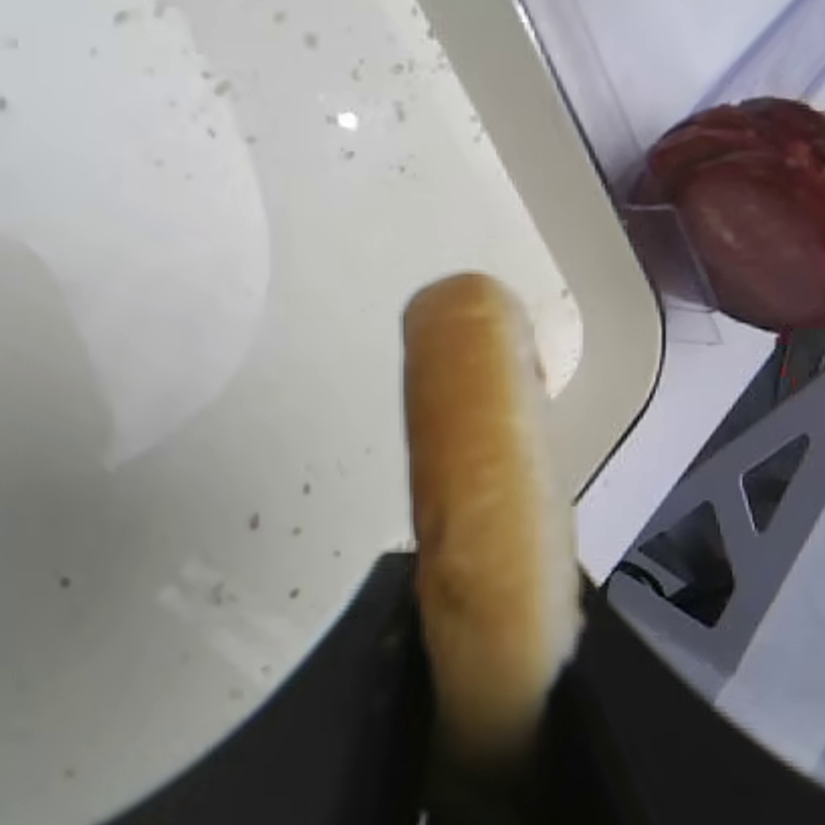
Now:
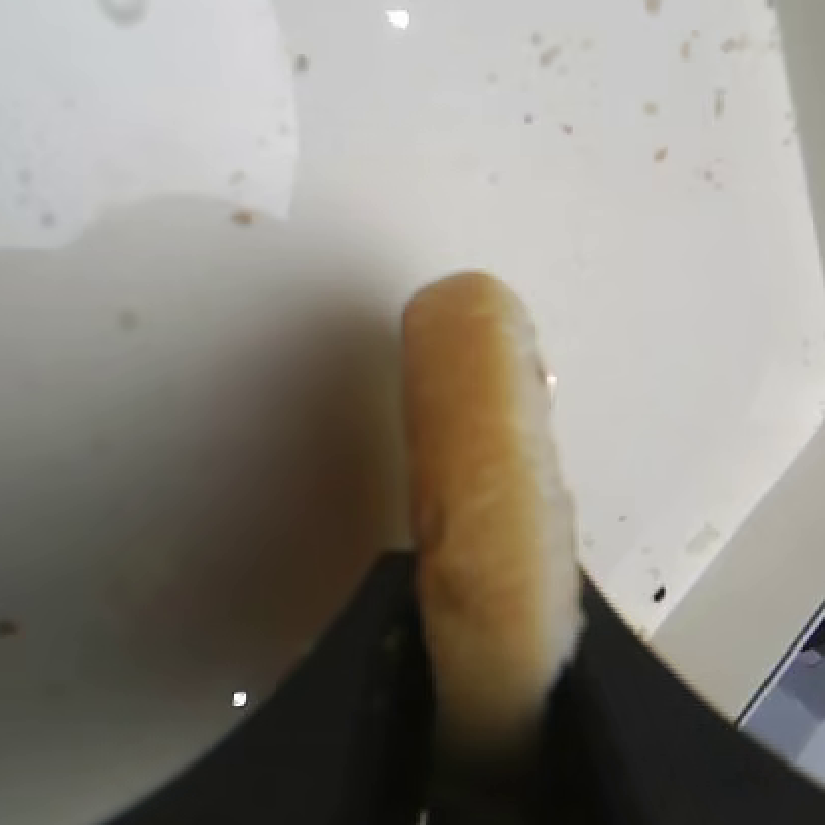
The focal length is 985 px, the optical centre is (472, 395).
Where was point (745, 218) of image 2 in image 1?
[449, 201]
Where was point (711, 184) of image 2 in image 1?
[406, 175]
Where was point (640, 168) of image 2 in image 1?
[332, 165]
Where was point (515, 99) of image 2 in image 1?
[201, 120]
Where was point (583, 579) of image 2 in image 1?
on the gripper
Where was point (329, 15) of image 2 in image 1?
[26, 70]
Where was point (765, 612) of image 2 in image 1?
hidden
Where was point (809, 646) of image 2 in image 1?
[712, 610]
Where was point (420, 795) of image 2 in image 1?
on the gripper
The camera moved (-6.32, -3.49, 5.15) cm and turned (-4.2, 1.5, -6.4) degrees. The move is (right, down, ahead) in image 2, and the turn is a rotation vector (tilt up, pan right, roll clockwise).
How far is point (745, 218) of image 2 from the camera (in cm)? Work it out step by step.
Same point in image 1: (449, 201)
Lens distortion: small
Without the rotation = (449, 201) rotated by (4.2, -1.5, 6.4) degrees = (449, 122)
Shift in x = 449 − 745 = -296 px
Pixels from centre = 449 − 472 = -23 px
Depth = (focal length × move right − pixels from centre × move ahead) / shift = (985 × (-6.32) − (-23) × 5.15) / (-296) = (-6225.2 − (-118.45)) / (-296) = -6106.75 / (-296) = 20.6 cm
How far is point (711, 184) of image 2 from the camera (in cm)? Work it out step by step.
Same point in image 1: (406, 175)
Lens distortion: small
Without the rotation = (406, 175) rotated by (4.2, -1.5, 6.4) degrees = (408, 90)
Shift in x = 408 − 711 = -303 px
Pixels from centre = 408 − 472 = -64 px
Depth = (focal length × move right − pixels from centre × move ahead) / shift = (985 × (-6.32) − (-64) × 5.15) / (-303) = (-6225.2 − (-329.6)) / (-303) = -5895.6 / (-303) = 19.5 cm
